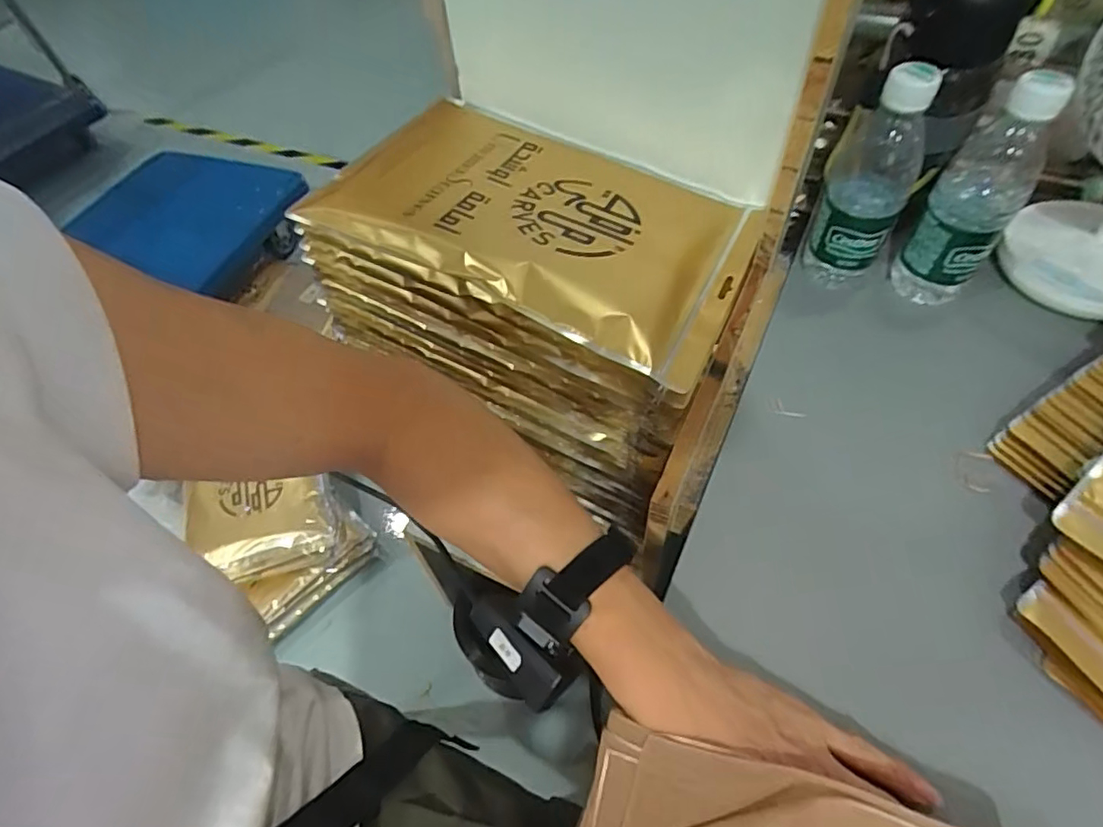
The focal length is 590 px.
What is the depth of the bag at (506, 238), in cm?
51.8
